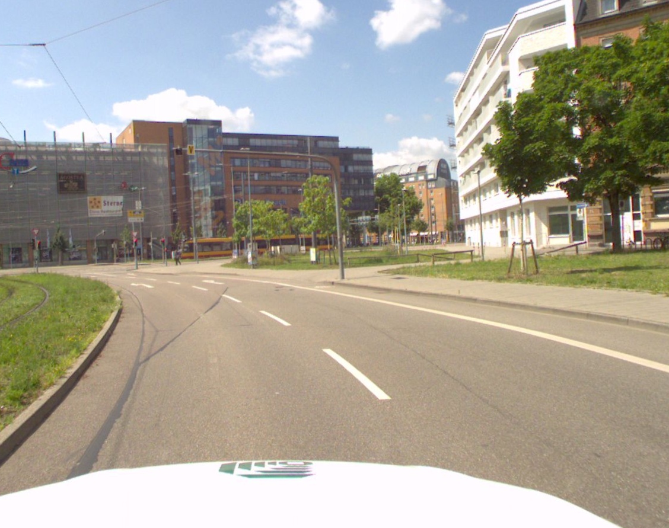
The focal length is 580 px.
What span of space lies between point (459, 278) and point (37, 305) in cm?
1444

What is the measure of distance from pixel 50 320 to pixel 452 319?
28.2ft

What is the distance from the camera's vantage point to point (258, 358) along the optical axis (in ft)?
26.6

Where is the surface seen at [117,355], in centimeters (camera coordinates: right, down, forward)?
(-337, 139, 851)

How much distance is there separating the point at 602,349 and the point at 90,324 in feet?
29.2

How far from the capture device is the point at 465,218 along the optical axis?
82851 millimetres

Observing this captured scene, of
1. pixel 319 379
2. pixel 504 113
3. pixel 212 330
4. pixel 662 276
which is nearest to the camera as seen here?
pixel 319 379

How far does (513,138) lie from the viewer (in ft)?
63.3

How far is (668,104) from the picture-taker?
2220 cm

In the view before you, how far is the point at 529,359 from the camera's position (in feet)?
25.8

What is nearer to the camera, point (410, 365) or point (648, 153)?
point (410, 365)

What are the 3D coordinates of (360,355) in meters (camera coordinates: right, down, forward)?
(0.29, 1.27, 8.32)

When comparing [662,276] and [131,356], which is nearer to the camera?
[131,356]

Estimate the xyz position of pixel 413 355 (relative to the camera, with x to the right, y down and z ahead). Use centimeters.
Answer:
(103, 124, 828)

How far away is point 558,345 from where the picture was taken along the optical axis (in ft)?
29.0

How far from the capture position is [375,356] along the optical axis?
26.9 feet

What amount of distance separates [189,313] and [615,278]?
37.9 ft

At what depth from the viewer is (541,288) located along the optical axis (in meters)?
16.3

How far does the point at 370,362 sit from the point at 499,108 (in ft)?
47.2

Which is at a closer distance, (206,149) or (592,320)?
(592,320)

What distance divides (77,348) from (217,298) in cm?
1096

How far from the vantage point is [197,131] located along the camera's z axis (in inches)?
895

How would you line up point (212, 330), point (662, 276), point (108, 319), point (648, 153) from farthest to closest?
point (648, 153), point (662, 276), point (108, 319), point (212, 330)
